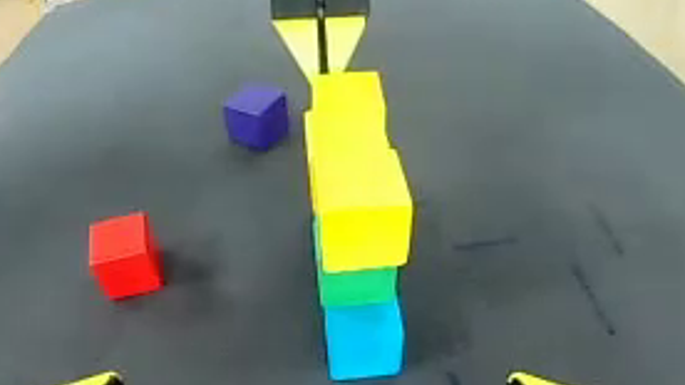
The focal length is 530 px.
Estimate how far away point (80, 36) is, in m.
0.534
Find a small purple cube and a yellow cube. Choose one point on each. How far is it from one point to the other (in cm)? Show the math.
Small purple cube: at (254, 115), depth ≈ 32.4 cm
Yellow cube: at (358, 190), depth ≈ 17.2 cm
Gap in the image plane ≈ 7.5 cm
Depth gap = 32.4 - 17.2 = 15.2 cm
Distance = √(gap in the image plane² + depth gap²) = √(7.5² + 15.2²) = 16.9 cm
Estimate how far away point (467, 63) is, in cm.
42.3
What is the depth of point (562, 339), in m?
0.223
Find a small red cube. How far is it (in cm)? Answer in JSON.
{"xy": [127, 267], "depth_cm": 24.1}
